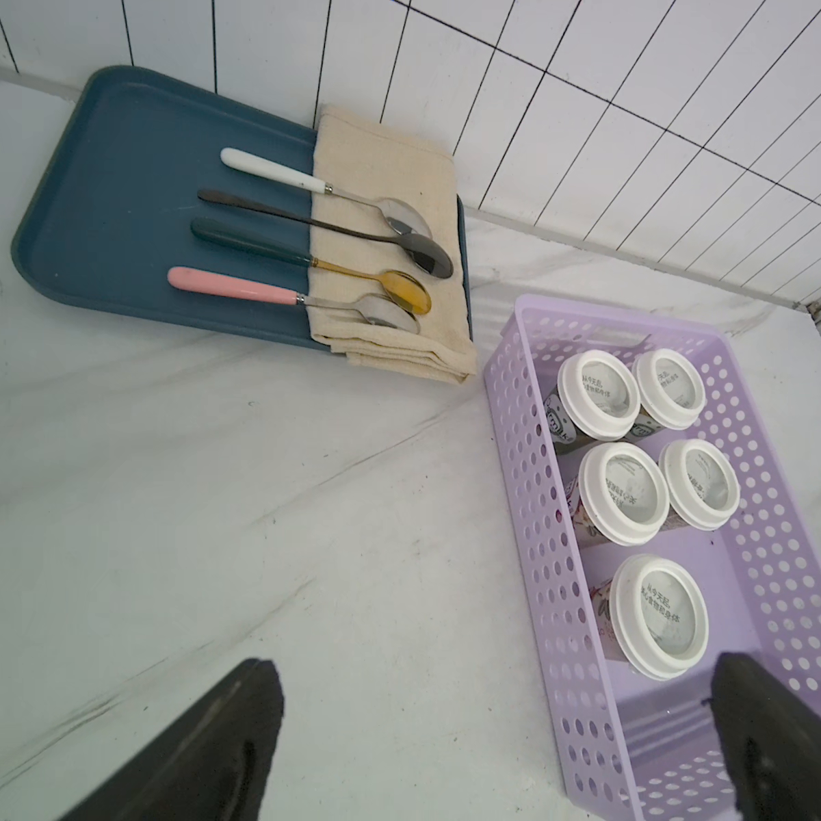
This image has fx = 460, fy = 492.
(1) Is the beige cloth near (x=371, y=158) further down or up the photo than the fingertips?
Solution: The beige cloth near (x=371, y=158) is further up in the photo.
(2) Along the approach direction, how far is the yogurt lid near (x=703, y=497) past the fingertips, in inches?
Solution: The remaining forward travel before the fingers are even with the yogurt lid near (x=703, y=497) is 9.5 in.
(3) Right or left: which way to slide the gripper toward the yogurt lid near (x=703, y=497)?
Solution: The yogurt lid near (x=703, y=497) lies to the gripper's right.
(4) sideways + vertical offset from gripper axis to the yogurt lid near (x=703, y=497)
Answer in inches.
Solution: In the tool frame, pointing the fingers straight at the yogurt lid near (x=703, y=497) calls for a shift of 7.2 in to the right and 5.4 in down.
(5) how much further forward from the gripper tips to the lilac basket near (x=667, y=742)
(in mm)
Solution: The fingertips would draw even with the lilac basket near (x=667, y=742) after a forward move of 144 mm.
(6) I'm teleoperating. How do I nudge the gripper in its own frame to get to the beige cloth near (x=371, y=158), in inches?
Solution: The TCP reaches the beige cloth near (x=371, y=158) after a tool-frame translation of 3.9 in to the left, 3.6 in up and 16.4 in forward.
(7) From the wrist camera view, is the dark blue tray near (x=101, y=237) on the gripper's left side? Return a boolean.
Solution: True
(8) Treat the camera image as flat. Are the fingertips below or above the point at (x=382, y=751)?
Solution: The fingertips appear above the point at (x=382, y=751) in the camera image.
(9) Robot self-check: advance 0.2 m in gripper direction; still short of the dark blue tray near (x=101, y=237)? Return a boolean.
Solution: True
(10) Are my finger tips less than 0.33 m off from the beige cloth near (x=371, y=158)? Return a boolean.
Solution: False
